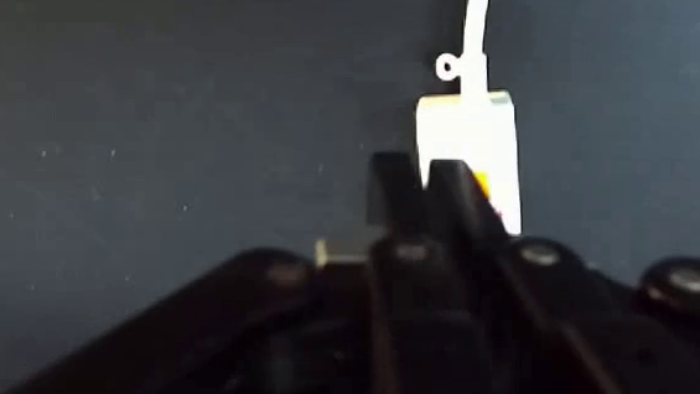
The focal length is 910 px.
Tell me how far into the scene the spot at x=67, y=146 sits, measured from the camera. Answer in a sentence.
It's 55.3 cm away.
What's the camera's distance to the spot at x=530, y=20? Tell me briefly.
Estimated at 48.5 cm.
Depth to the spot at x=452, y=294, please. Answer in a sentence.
The camera is 12.1 cm from the spot at x=452, y=294.
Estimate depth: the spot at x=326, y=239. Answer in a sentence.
The spot at x=326, y=239 sits about 57.0 cm away.
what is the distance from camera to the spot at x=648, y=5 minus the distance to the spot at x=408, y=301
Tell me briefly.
Roughly 36.0 cm farther from the camera.
